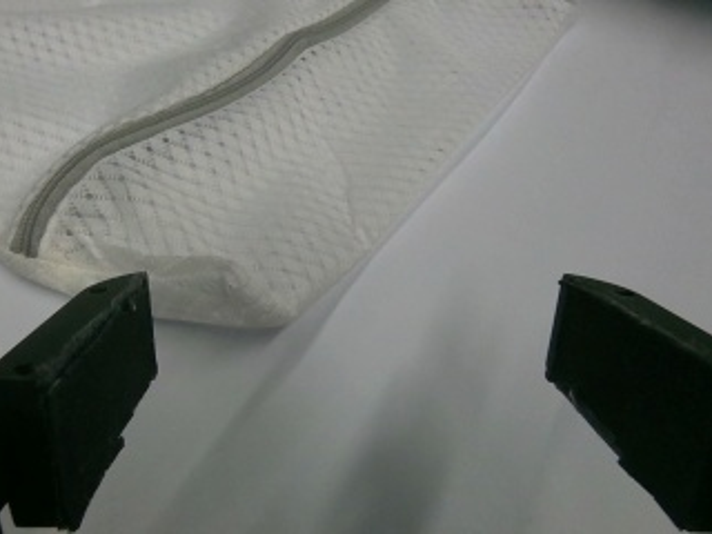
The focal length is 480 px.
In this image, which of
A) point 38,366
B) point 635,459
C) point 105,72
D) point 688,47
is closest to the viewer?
point 38,366

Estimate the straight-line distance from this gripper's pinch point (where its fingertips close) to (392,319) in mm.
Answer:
40

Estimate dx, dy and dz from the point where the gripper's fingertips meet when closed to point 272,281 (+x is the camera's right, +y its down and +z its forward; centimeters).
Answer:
(-2.5, -0.3, 3.4)

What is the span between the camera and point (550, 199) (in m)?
0.191

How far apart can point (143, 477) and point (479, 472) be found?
0.087 metres

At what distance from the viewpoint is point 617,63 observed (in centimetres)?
24.9

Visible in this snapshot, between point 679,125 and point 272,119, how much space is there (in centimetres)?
18.0

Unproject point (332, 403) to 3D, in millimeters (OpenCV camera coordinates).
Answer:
(-7, 38, 135)

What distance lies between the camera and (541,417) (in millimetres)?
143

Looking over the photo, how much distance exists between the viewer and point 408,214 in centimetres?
17.4

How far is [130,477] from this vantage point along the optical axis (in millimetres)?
117

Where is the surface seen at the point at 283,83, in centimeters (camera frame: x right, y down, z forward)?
(-3.0, -7.7, 19.9)

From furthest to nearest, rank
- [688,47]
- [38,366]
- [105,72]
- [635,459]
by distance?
1. [688,47]
2. [105,72]
3. [635,459]
4. [38,366]

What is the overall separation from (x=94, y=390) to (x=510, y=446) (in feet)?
0.359

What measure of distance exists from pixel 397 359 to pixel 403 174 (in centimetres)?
7.3

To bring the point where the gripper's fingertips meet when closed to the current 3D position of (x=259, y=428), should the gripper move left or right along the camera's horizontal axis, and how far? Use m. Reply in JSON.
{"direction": "left", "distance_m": 0.025}

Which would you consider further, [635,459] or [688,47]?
[688,47]

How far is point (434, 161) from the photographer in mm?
191

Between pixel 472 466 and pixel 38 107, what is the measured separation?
0.663 feet

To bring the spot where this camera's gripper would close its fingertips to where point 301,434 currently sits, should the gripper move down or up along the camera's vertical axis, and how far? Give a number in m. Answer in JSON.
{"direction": "down", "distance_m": 0.038}

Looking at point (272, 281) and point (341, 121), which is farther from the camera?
point (341, 121)

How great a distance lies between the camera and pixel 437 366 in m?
0.146

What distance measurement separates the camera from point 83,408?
0.068m

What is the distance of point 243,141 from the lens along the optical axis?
0.179 meters

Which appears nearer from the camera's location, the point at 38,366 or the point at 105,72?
the point at 38,366

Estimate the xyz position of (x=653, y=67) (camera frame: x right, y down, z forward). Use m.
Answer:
(0.145, -0.098, 0.251)

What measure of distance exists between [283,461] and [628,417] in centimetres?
8.0
